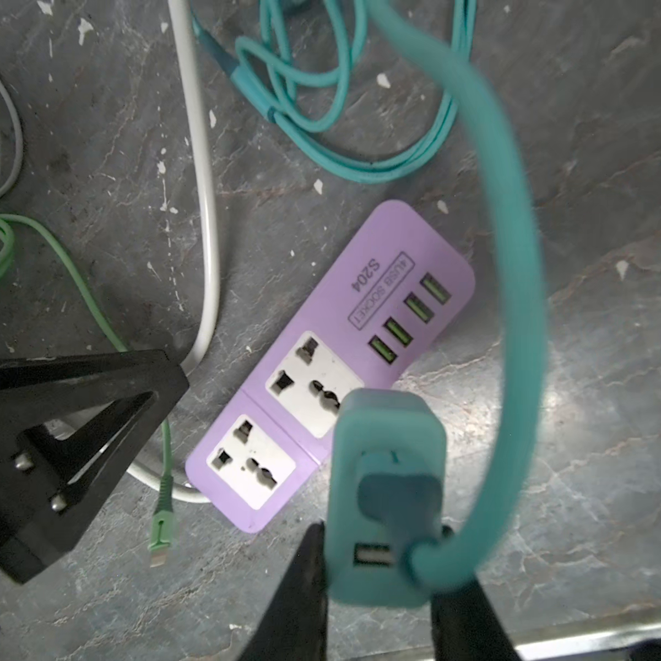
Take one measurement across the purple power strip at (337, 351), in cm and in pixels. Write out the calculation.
Real size: about 17.0 cm
Opposite edges: (210, 498), (439, 235)
Apparent size = sqrt((439 - 210)^2 + (498 - 235)^2) = 349 px
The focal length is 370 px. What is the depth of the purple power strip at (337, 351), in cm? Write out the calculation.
Distance = focal length * real size / apparent size = 370 * 17.0 / 349 = 18.0 cm
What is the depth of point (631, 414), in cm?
16.5
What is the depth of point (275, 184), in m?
0.179
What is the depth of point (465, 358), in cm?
17.5
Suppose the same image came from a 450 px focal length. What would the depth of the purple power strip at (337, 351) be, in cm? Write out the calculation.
Distance = focal length * real size / apparent size = 450 * 17.0 / 349 = 21.9 cm
